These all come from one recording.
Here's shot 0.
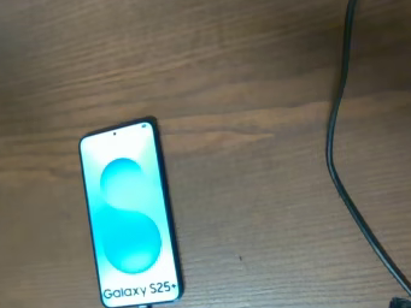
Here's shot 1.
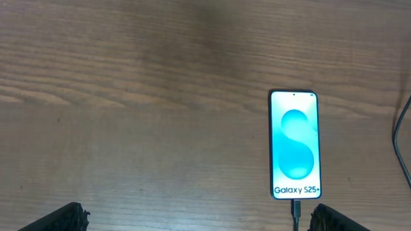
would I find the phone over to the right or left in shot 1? right
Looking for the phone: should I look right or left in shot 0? left
